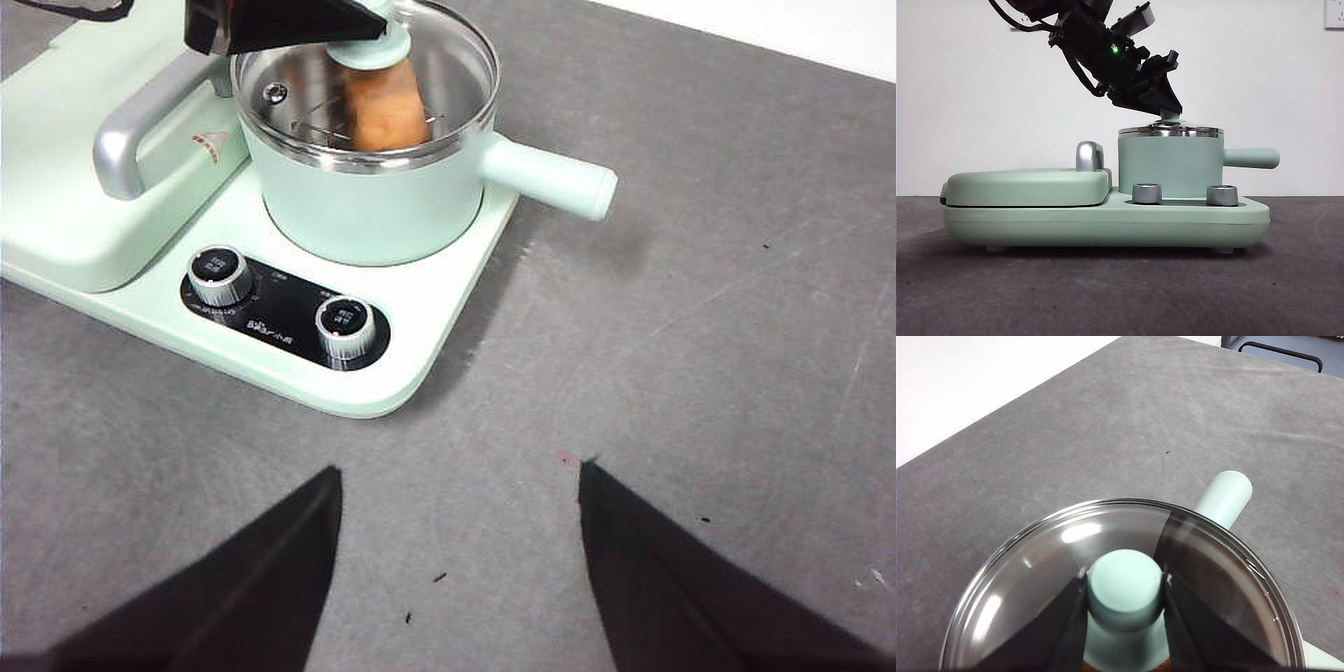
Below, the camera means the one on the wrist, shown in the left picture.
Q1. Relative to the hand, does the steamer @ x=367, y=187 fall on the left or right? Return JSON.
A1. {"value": "left"}

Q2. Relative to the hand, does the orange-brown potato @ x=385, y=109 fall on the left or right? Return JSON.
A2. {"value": "left"}

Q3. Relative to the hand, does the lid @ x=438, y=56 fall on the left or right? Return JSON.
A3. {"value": "left"}

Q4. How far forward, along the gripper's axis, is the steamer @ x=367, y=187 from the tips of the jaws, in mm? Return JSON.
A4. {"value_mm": 248}

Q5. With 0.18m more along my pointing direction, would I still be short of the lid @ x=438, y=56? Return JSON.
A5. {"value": true}

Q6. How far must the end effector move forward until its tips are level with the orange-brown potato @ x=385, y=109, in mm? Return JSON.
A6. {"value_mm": 289}

